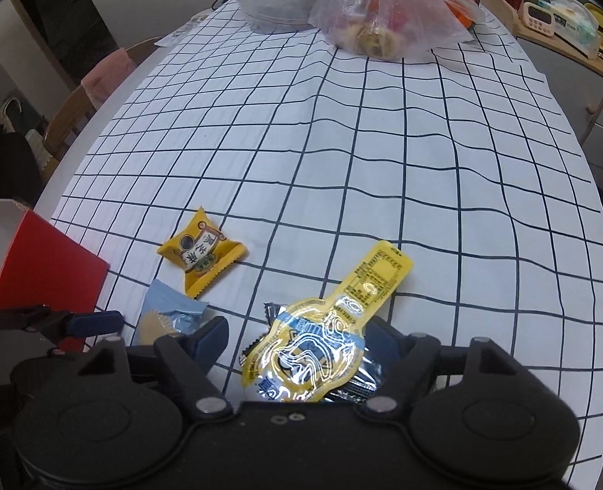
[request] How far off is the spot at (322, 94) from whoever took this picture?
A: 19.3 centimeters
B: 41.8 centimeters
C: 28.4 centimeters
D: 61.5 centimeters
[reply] C
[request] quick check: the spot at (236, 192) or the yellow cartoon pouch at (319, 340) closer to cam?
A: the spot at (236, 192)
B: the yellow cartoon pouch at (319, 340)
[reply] B
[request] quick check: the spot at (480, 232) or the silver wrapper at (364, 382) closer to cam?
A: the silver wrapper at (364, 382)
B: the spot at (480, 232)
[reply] A
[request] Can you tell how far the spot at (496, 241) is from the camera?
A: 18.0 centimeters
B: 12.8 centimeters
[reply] A
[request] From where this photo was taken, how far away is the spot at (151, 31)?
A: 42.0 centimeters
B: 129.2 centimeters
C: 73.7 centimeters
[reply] C
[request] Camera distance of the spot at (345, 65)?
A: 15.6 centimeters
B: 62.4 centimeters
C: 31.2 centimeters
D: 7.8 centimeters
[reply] C
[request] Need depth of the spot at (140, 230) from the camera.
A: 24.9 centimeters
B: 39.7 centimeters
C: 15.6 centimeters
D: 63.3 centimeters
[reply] A
